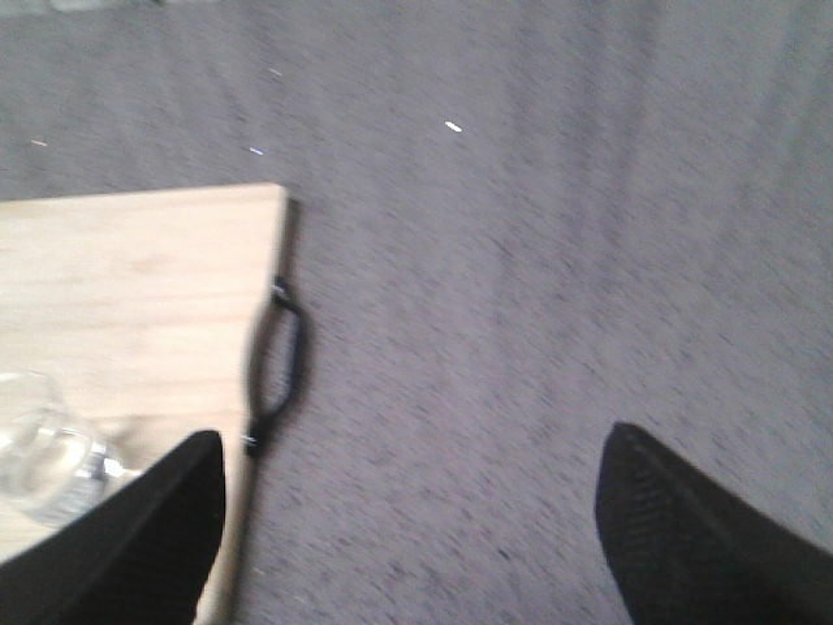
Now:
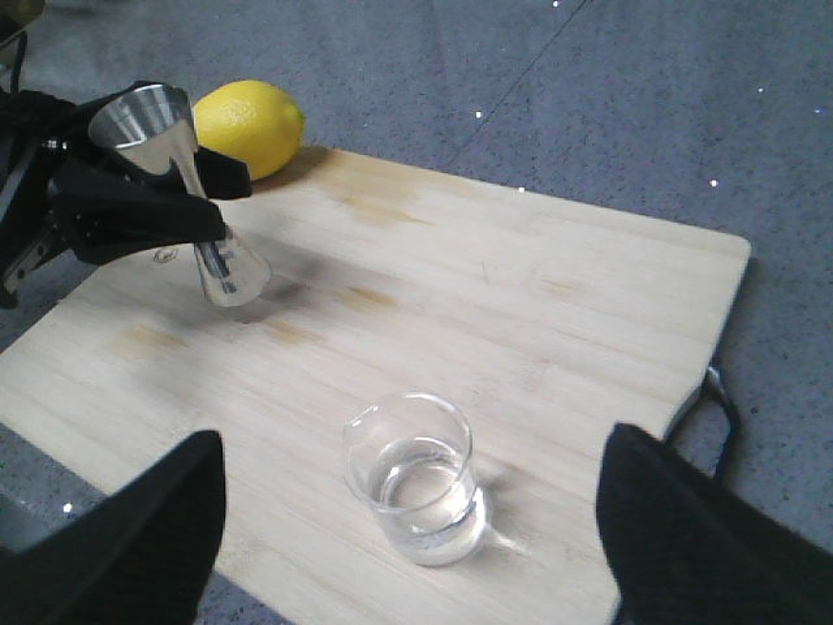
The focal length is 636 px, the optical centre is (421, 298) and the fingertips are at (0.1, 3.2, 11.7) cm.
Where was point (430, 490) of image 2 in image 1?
[60, 463]
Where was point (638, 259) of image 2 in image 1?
[203, 222]
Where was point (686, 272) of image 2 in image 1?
[241, 221]
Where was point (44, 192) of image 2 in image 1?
out of view
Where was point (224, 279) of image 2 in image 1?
out of view
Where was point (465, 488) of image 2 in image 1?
[90, 447]
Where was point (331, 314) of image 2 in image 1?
out of view
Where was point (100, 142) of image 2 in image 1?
out of view
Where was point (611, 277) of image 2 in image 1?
[184, 243]
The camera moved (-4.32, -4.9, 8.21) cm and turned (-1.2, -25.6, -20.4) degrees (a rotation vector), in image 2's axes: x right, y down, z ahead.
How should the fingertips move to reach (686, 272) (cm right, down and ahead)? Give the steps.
Match in image 1: (241, 221)
Lens distortion: small
With the camera's turn undone = (241, 221) rotated by (1.2, 25.6, 20.4) degrees = (565, 202)
Disparity in x = 565 − 686 = -121 px
Pixels from centre = 565 − 421 = 144 px
Depth = (focal length × move right − pixels from centre × move ahead) / disparity = (636 × (-4.32) − 144 × 8.21) / (-121) = (-2747.52 − 1182.24) / (-121) = -3929.76 / (-121) = 32.5 cm
Right of the camera = (x − centre x) × depth / focal length = (686 − 421) × 32.5 / 636 = 13.5 cm
Down from the camera = (y − centre y) × depth / focal length = (272 − 298) × 32.5 / 636 = -1.3 cm
From the fingertips = (right, down, depth) − fingertips = (13.5, -1.3, 32.5) − (0.1, 3.2, 11.7) = (13.4, -4.5, 20.8) cm
Between the fingers? no
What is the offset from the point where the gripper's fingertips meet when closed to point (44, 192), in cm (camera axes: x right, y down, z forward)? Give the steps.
Match in image 1: out of view, so can't triangulate
Estimated depth ≈ 29.9 cm
Right of the camera ≈ -17.5 cm
Down from the camera ≈ -5.0 cm
From the fingertips = (right, down, depth) − fingertips = (-17.5, -5.0, 29.9) − (0.1, 3.2, 11.7) = (-17.6, -8.2, 18.2) cm
Between the fingers? no
